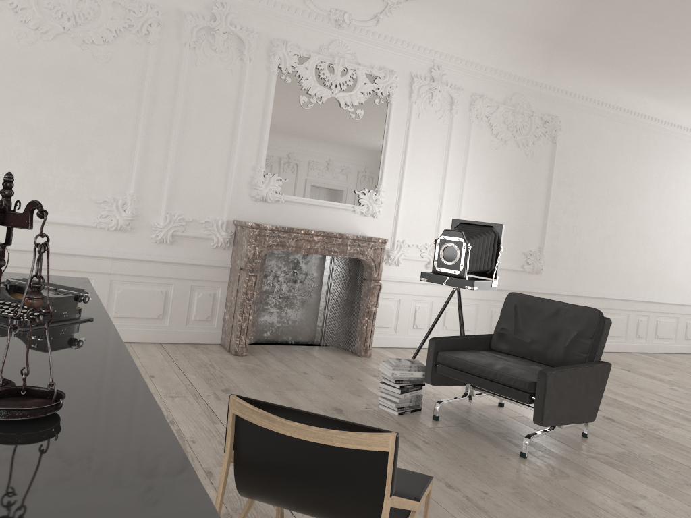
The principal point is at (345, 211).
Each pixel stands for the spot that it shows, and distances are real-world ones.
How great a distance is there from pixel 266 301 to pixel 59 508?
17.7 ft

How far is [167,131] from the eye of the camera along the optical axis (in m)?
5.58

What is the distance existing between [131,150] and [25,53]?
3.79 feet

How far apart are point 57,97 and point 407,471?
4.38 m

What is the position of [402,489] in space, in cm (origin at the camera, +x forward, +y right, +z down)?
(222, 21, 104)

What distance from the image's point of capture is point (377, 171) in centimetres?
665

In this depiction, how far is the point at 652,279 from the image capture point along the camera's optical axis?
892 centimetres

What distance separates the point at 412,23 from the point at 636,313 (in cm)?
546

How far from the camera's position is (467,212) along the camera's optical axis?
7256 millimetres

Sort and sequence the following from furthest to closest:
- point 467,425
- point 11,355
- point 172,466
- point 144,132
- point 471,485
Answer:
point 144,132 → point 467,425 → point 471,485 → point 11,355 → point 172,466

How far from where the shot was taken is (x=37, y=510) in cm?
86

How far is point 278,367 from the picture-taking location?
531 centimetres

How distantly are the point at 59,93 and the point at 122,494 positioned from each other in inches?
194

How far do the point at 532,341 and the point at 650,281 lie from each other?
530cm

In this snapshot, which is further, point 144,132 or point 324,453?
point 144,132

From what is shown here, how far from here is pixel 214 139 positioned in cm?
579

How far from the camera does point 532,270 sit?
7.75 m

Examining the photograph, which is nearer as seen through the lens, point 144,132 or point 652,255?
point 144,132

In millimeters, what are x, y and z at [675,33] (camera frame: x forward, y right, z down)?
(6375, 3530, -1902)

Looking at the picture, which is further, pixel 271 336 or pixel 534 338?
pixel 271 336

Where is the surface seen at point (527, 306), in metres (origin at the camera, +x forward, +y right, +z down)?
(4.79, 1.46, 0.76)

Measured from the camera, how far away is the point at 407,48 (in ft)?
22.1

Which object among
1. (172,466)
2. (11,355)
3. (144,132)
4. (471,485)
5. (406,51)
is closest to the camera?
(172,466)
